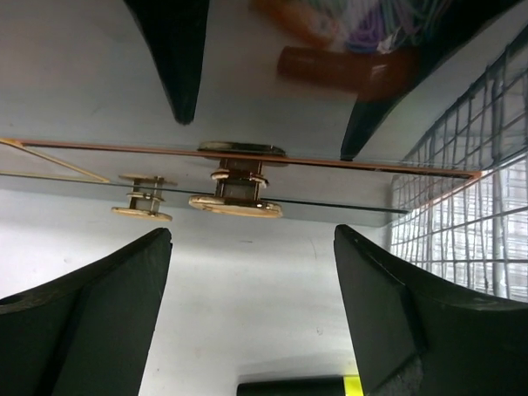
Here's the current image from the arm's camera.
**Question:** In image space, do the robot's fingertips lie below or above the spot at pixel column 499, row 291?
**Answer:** above

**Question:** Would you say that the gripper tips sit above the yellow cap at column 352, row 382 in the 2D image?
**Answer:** yes

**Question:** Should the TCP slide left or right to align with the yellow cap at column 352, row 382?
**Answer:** right

